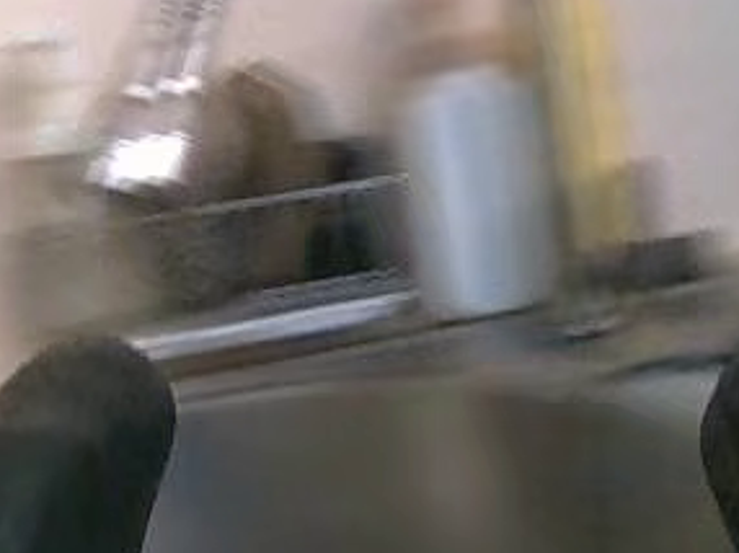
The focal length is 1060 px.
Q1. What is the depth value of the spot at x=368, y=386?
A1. roughly 49.0 centimeters

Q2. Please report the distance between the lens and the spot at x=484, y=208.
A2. roughly 53.5 centimeters

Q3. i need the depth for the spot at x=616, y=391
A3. roughly 41.8 centimeters

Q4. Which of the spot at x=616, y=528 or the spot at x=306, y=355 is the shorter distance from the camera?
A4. the spot at x=616, y=528

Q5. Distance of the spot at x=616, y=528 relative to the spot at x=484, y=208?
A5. roughly 18.9 centimeters

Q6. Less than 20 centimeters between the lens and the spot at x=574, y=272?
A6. no

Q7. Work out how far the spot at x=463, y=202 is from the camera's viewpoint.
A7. roughly 53.4 centimeters

